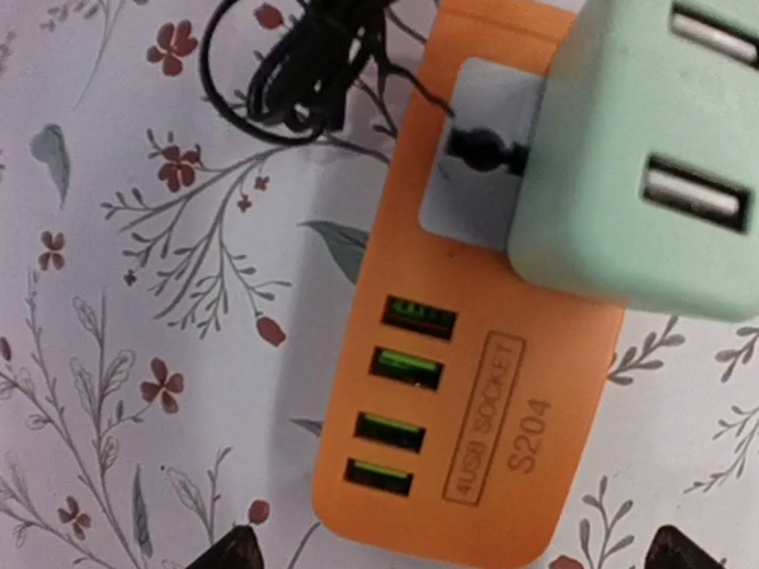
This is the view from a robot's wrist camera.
Suppose the pale green USB adapter seen at column 657, row 204 leans over sideways onto the orange power strip seen at column 468, row 382. Which side of the pale green USB adapter seen at column 657, row 204 should be propped, left or right, camera's view?

left

If someone looked at this image through the back of the sheet, on which side of the orange power strip seen at column 468, row 382 would they see the pale green USB adapter seen at column 657, row 204, left or right?

left

